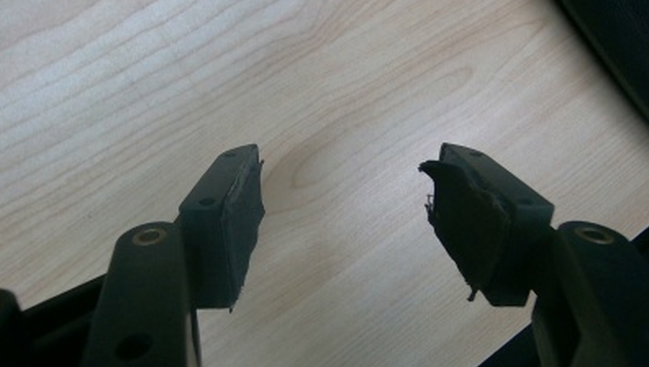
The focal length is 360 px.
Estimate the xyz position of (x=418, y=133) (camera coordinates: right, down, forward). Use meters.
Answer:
(0.046, -0.024, 0.172)

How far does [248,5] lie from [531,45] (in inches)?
5.56

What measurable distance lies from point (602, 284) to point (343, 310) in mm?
124

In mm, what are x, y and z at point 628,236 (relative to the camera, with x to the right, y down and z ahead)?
(164, 29, 191)

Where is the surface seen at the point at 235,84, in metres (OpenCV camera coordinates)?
(-0.040, -0.044, 0.159)

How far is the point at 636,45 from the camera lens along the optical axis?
165mm

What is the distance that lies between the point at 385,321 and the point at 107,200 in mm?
139

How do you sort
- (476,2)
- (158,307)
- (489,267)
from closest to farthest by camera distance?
(158,307), (489,267), (476,2)

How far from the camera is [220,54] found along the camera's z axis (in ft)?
0.52

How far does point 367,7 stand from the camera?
166mm

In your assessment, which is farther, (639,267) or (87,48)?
(87,48)

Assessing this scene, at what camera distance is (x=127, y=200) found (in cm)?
15.5

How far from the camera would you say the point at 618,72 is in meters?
0.17

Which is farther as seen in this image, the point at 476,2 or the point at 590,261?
the point at 476,2

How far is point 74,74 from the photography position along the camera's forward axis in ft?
0.49

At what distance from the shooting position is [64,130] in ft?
0.49

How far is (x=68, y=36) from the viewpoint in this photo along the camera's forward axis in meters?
0.15

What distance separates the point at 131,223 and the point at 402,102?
13.5 cm

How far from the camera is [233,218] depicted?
0.269 ft

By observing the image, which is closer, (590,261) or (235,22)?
(590,261)

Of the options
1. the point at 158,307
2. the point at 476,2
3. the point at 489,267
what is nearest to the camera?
the point at 158,307

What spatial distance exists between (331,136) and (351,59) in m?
0.04

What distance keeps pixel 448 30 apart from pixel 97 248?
19.0 centimetres
